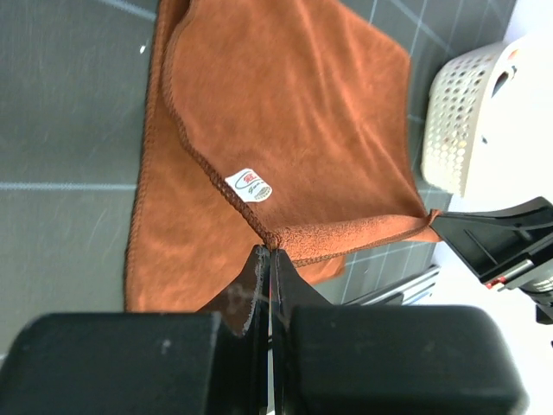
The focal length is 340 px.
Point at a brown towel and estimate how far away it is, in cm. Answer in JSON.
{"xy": [285, 90], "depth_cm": 29.1}
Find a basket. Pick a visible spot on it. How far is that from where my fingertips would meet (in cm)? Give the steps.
Where the fingertips would meet: at (269, 251), depth ≈ 14.9 cm
Basket: at (463, 88), depth ≈ 44.3 cm
Ahead = object depth - fingertip depth = 44.3 - 14.9 = 29.4 cm
Right of the fingertips ≈ 24.9 cm
Down from the fingertips ≈ -17.7 cm
Distance = √(ahead² + right² + down²) = √(29.4² + 24.9² + (-17.7)²) = 42.4 cm
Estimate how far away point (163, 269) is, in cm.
26.5
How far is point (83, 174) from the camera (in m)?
0.206
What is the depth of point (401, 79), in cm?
41.7
